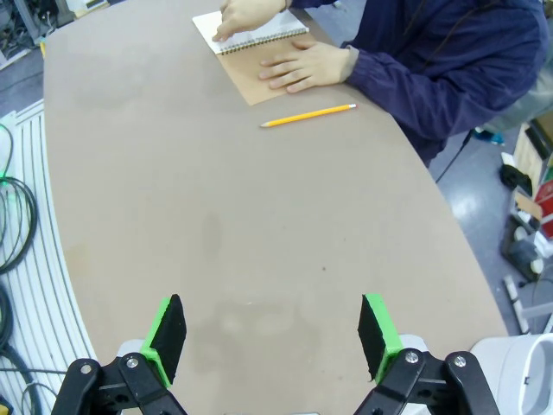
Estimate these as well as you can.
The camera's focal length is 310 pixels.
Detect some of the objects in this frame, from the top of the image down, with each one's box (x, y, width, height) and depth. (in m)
spiral notebook: [193, 10, 121, 95]; 0.539 m
black cable: [0, 177, 38, 98]; 0.486 m
red box: [535, 180, 18, 59]; 1.476 m

